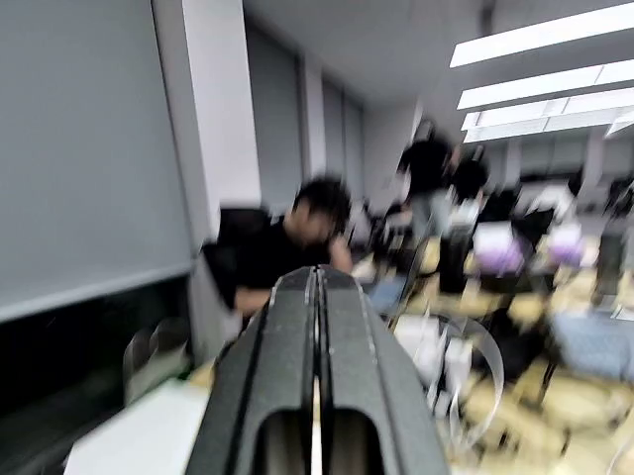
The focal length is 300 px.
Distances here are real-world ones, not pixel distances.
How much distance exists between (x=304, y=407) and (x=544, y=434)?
1.652 ft

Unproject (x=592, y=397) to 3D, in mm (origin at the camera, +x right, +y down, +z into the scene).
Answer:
(414, 213, 445)

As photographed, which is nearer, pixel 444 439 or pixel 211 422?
pixel 211 422

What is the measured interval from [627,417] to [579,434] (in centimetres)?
8.5

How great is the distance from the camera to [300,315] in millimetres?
70

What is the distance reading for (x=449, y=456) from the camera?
0.378 m

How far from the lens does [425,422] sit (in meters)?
0.055

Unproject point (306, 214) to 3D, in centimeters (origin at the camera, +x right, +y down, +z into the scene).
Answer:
(-3.3, -13.0, 95.1)

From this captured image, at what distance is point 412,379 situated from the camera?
61 millimetres

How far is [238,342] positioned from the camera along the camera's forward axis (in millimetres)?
66

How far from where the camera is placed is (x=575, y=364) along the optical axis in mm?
518

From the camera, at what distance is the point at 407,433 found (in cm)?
5.2

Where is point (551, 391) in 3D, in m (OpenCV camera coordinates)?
(0.366, 0.213, 0.469)

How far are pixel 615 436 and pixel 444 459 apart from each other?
0.531 m

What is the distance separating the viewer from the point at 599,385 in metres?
0.468

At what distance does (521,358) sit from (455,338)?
145 mm

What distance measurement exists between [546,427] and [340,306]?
19.99 inches

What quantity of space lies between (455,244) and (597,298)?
0.377 m

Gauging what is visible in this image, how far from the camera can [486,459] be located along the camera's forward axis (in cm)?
36.8
